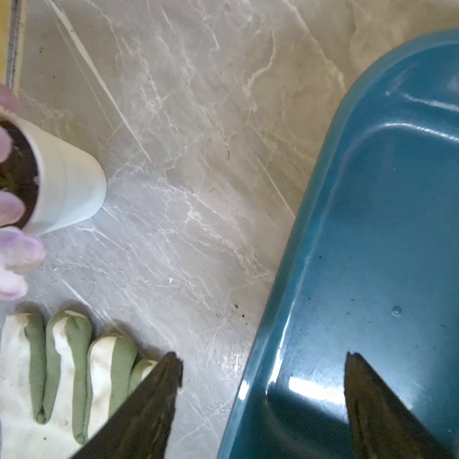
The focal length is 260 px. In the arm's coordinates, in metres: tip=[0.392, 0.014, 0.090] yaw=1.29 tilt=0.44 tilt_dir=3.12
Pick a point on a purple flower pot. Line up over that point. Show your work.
Purple flower pot: pixel (63, 179)
Going straight down, the gripper lands at: (263, 340)
Gap right in the image ≈ -0.116 m
Gap up in the image ≈ 0.073 m
Image right, in the arm's axes = (cos(yaw), sin(yaw)) = (cos(1.29), sin(1.29)) = (0.277, 0.961)
Image up, in the arm's axes = (-sin(yaw), cos(yaw)) = (-0.961, 0.277)
Move = gap right × image right + gap up × image up = -0.116 × (0.277, 0.961) + 0.073 × (-0.961, 0.277) = (-0.102, -0.091) m
Target = tip + move = (0.392, 0.014) + (-0.102, -0.091) = (0.290, -0.077) m
Length of the move = √((-0.102)² + (-0.091)²) = 0.137 m
Lined up to begin with (within 0.02 m)? 0.137 ≥ 0.02, so no
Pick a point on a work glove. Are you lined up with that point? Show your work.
Work glove: pixel (55, 376)
Going straight down, the gripper lands at: (263, 340)
Gap right in the image ≈ -0.170 m
Gap up in the image ≈ -0.066 m
Image right, in the arm's axes = (cos(yaw), sin(yaw)) = (cos(1.29), sin(1.29)) = (0.277, 0.961)
Image up, in the arm's axes = (-sin(yaw), cos(yaw)) = (-0.961, 0.277)
Move = gap right × image right + gap up × image up = -0.170 × (0.277, 0.961) + (-0.066) × (-0.961, 0.277) = (0.016, -0.182) m
Target = tip + move = (0.392, 0.014) + (0.016, -0.182) = (0.408, -0.168) m
Length of the move = √(0.016² + (-0.182)²) = 0.183 m
Lined up (within 0.02 m)? 0.183 ≥ 0.02, so no
